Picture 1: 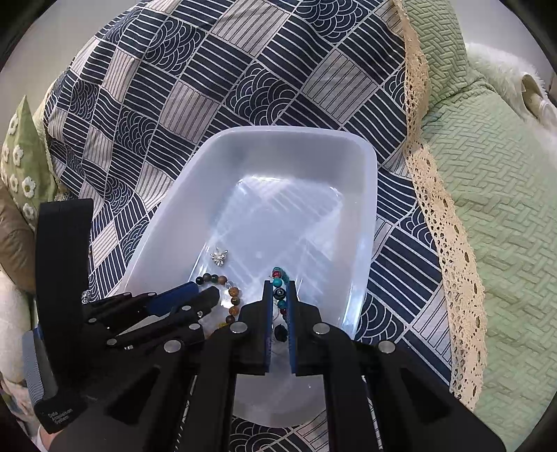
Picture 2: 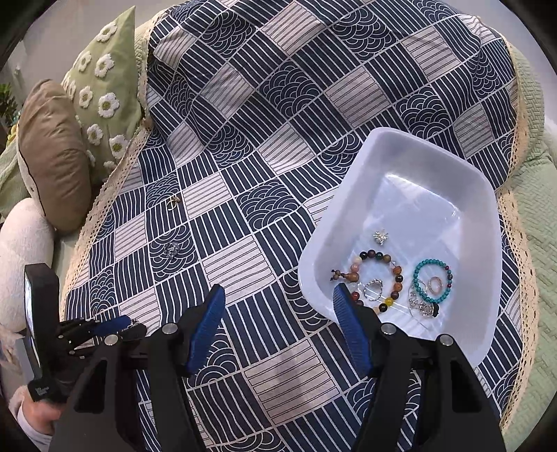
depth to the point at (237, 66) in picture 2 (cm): 25.9
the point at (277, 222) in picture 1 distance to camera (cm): 25.4
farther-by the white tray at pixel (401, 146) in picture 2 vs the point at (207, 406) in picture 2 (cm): 10.3
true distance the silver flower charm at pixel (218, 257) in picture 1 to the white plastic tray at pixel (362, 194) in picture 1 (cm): 16.9
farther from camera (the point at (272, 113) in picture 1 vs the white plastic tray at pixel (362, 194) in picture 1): point at (272, 113) in picture 1
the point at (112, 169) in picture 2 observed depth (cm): 32.9
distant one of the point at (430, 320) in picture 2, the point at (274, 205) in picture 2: point at (274, 205) in picture 2
